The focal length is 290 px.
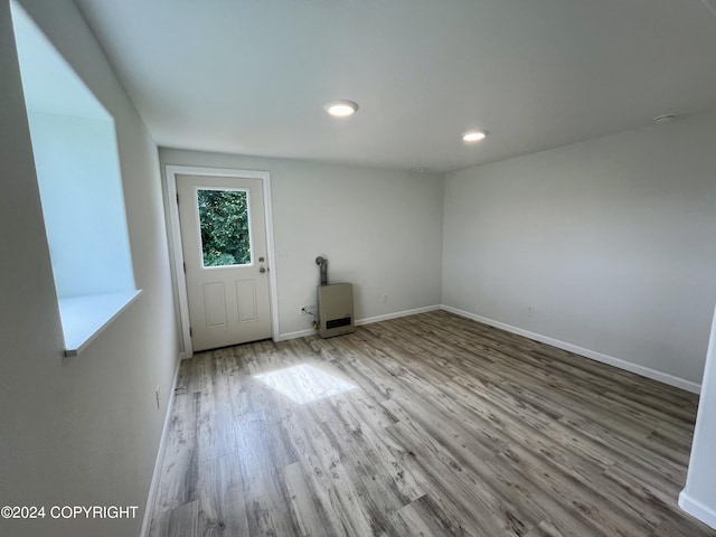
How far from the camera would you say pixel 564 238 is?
3252 mm

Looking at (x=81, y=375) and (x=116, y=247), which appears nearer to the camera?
(x=81, y=375)

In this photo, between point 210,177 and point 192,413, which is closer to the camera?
point 192,413

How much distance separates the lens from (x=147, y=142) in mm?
2297

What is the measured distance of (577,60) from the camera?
150 cm

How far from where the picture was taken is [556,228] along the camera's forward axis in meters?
3.32

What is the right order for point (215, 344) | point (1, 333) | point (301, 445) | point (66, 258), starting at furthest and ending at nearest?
point (215, 344), point (301, 445), point (66, 258), point (1, 333)

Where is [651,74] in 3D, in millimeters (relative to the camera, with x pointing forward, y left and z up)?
(1647, -1659, 1096)

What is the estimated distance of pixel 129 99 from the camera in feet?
5.90

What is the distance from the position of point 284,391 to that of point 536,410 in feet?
6.78

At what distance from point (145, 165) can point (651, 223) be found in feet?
13.9

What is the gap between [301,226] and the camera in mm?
3732

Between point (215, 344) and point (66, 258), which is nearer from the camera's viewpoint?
point (66, 258)

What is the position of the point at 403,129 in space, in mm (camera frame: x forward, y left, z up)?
(2498, -388, 1193)

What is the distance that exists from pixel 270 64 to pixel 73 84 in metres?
0.82

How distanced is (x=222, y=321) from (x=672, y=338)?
446 cm

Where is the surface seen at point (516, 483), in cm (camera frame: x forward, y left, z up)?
(163, -88, -120)

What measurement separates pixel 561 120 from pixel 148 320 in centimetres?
335

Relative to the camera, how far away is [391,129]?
2490mm

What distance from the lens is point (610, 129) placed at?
262 cm

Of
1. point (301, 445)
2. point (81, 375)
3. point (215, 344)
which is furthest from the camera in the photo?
point (215, 344)

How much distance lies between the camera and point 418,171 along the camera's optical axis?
14.7 feet

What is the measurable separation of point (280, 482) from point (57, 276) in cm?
151
